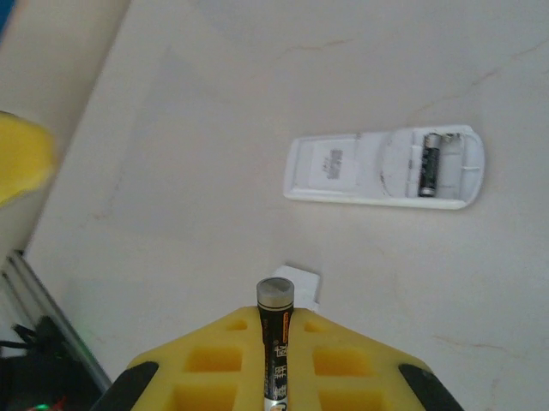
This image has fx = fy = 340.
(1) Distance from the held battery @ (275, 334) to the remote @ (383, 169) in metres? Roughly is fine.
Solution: 0.18 m.
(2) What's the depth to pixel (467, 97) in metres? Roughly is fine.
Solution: 0.23 m.
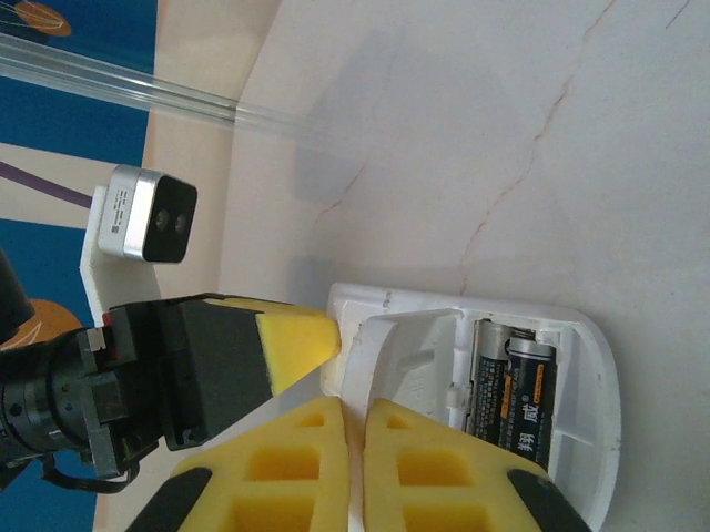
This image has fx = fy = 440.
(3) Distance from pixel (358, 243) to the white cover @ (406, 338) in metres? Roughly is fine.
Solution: 0.12 m.
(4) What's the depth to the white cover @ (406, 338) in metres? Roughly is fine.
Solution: 0.11 m.
